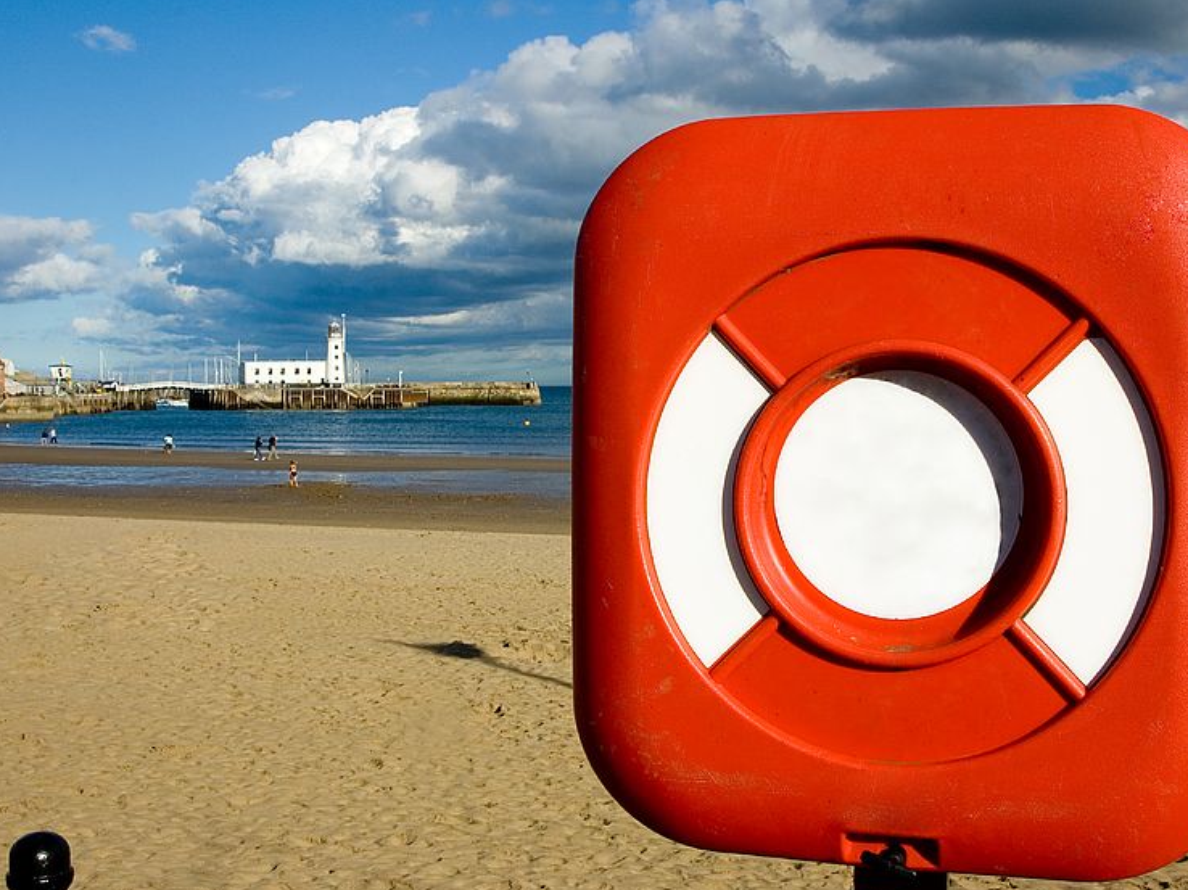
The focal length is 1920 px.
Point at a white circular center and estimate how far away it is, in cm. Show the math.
Pixel: (899, 494)
Endpoints: (834, 388), (963, 601)
Apparent size = sqrt((963 - 834)**2 + (601 - 388)**2) = 249 px
Actual size ~ 27.4 cm
Depth = focal length * actual size / apparent size = 1920 * 27.4 / 249 = 211.3 cm
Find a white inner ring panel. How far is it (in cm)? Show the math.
Pixel: (1098, 509)
Endpoints: (1092, 683), (1101, 341)
Apparent size = sqrt((1101 - 1092)**2 + (683 - 341)**2) = 342 px
Actual size ~ 36.5 cm
Depth = focal length * actual size / apparent size = 1920 * 36.5 / 342 = 204.9 cm
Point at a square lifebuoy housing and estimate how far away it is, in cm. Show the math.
Pixel: (921, 486)
Endpoints: (902, 113), (934, 866)
Apparent size = sqrt((934 - 902)**2 + (866 - 113)**2) = 754 px
Actual size ~ 82.0 cm
Depth = focal length * actual size / apparent size = 1920 * 82.0 / 754 = 208.8 cm
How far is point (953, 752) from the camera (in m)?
2.09
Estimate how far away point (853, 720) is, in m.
2.11
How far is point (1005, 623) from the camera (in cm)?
205.7
